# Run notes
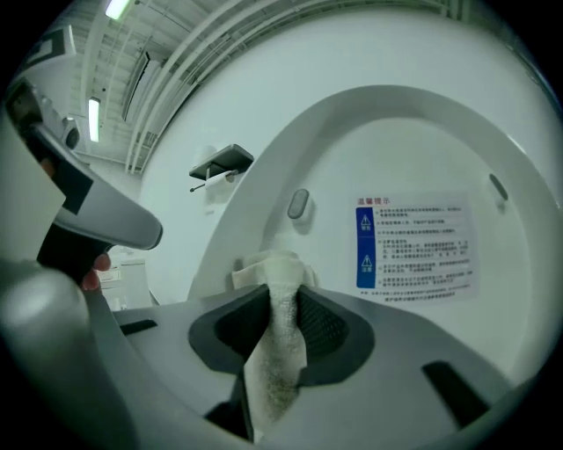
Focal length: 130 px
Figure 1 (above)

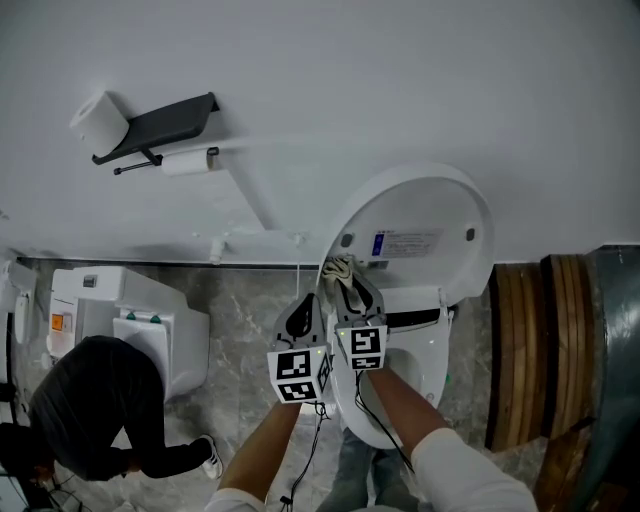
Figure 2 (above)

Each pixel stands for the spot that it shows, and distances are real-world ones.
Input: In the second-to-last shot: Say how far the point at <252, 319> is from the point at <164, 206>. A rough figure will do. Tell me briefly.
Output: Estimated: 49 in.
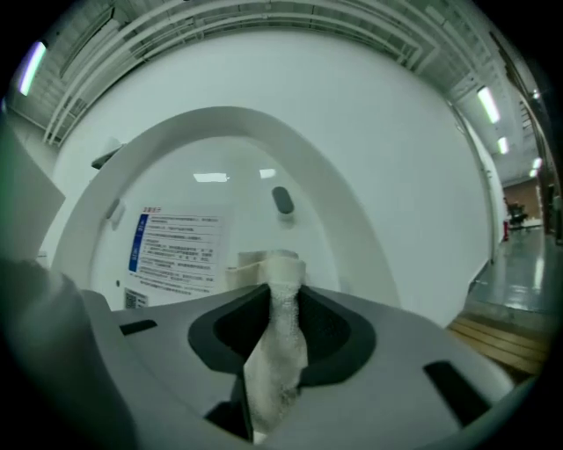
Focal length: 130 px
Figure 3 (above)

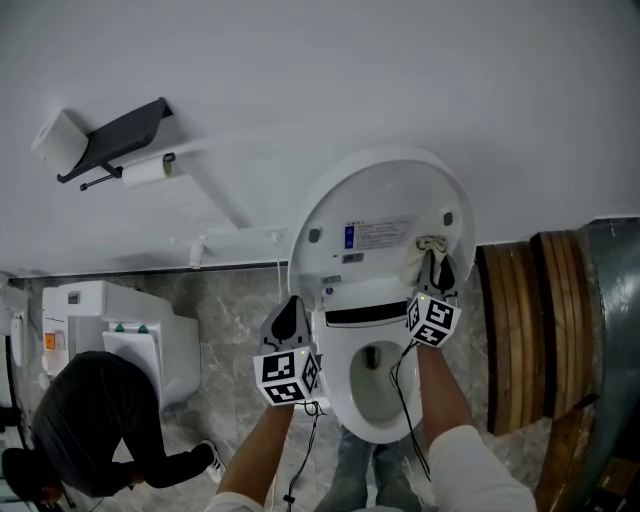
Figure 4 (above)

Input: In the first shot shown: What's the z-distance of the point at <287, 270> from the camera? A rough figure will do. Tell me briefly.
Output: I'd say 4 in.
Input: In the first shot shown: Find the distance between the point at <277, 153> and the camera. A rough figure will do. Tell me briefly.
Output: The camera is 6 in from the point at <277, 153>.
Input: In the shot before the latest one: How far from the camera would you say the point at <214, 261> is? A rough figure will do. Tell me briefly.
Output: Its depth is about 5 in.
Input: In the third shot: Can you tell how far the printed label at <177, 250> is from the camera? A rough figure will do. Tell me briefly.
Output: The depth is 5 in.
